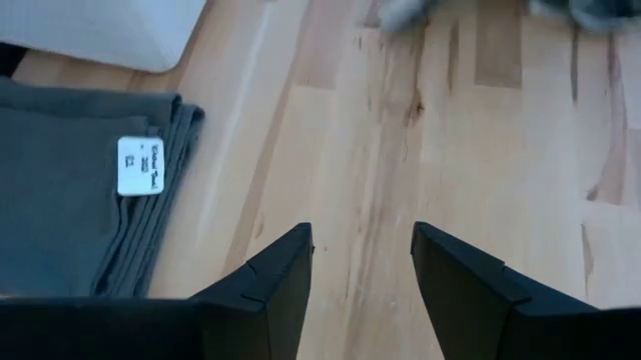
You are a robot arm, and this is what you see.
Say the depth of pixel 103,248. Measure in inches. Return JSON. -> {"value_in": 9.9}
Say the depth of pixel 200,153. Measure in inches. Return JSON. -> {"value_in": 12.1}
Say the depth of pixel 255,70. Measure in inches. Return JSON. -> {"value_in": 13.3}
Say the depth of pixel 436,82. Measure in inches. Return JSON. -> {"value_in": 12.5}
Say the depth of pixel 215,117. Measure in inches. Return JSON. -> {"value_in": 12.7}
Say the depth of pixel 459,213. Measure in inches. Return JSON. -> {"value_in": 10.7}
